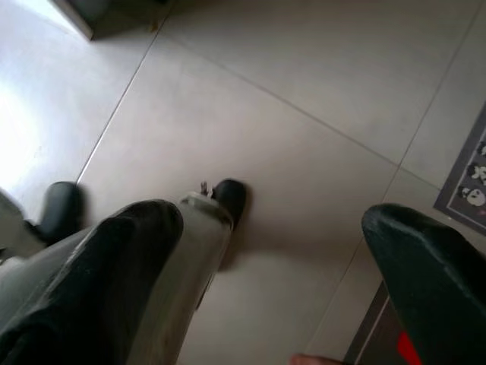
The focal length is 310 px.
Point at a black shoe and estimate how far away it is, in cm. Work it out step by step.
Location: (230, 192)
Opposite edges: (221, 181), (242, 211)
Size in the image = sqrt((242 - 221)^2 + (211 - 181)^2) = 37 px
Actual size: about 7.3 cm
Depth = focal length * actual size / size in the image = 310 * 7.3 / 37 = 61.2 cm
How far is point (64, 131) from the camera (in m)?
0.61
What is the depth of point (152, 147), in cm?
61.8
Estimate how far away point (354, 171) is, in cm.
64.9
